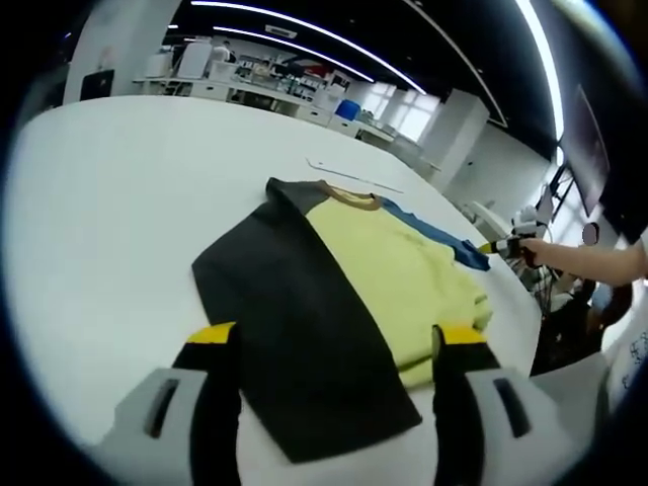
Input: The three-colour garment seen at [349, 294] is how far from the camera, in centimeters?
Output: 16.7 cm.
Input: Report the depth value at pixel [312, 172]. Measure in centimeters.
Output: 41.4 cm.
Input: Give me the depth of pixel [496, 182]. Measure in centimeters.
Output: 379.7 cm.
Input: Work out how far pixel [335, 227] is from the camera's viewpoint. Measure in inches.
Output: 11.2 in.
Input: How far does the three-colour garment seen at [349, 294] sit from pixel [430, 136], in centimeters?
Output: 493.1 cm.
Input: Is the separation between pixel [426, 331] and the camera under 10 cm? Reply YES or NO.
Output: NO.
